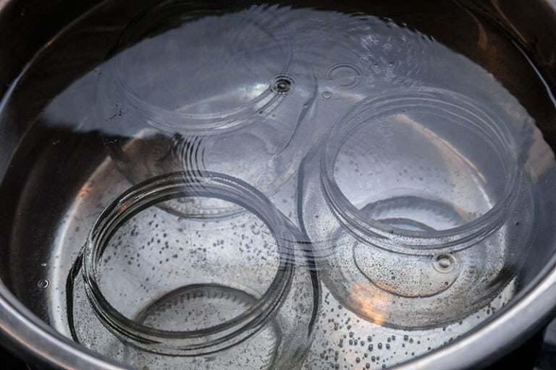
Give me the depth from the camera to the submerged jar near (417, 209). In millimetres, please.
407mm
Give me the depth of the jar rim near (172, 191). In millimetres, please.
400mm
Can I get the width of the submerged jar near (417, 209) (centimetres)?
9.3cm
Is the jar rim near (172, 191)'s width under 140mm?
Yes
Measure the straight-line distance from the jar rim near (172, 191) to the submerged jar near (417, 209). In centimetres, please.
10.1cm
